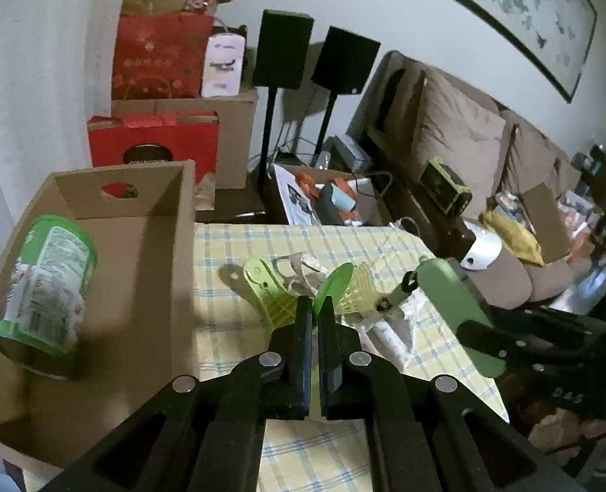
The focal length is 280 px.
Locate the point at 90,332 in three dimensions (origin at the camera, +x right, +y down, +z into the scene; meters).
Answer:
(-0.236, 0.098, 0.227)

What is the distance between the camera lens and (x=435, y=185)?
0.641m

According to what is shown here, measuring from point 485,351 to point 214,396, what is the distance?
16.7 cm

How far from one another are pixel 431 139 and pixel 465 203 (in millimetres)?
376

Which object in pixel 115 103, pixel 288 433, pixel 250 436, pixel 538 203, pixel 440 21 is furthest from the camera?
pixel 538 203

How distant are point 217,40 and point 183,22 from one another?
10.2 centimetres

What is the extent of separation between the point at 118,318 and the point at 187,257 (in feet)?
0.432

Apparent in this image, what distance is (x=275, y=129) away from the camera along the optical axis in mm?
1059

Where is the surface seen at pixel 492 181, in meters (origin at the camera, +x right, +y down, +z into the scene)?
(0.860, -0.284, 1.019)

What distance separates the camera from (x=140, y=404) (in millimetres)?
198

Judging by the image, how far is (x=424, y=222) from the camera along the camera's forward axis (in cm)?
66.4

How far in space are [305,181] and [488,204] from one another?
2.744 ft

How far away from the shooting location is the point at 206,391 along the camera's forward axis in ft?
0.229

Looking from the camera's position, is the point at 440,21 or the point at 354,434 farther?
the point at 440,21

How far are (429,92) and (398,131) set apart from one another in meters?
0.203

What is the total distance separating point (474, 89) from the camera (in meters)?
0.923

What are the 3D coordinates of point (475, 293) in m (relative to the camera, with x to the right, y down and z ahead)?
(0.122, 0.035, 0.167)

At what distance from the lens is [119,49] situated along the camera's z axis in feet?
1.264

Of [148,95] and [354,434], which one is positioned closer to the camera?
[354,434]

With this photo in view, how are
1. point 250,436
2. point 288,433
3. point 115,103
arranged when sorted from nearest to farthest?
1. point 250,436
2. point 288,433
3. point 115,103

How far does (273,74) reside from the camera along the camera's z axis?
0.649 m

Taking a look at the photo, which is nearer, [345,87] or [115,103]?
[115,103]

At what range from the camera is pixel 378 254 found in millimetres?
430
